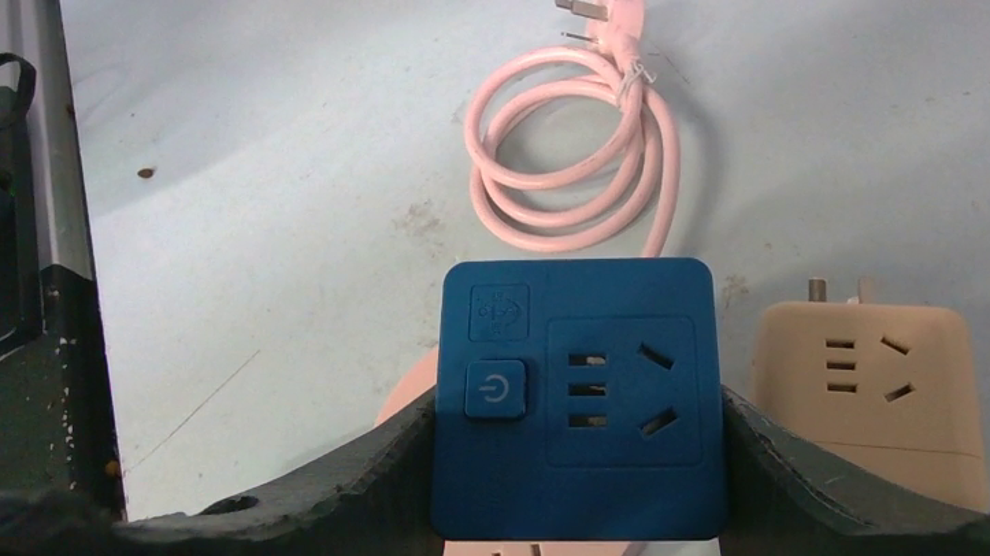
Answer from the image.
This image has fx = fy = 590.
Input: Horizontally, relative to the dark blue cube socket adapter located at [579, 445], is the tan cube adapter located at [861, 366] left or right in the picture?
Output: right
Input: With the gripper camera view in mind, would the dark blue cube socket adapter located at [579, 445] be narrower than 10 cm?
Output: yep
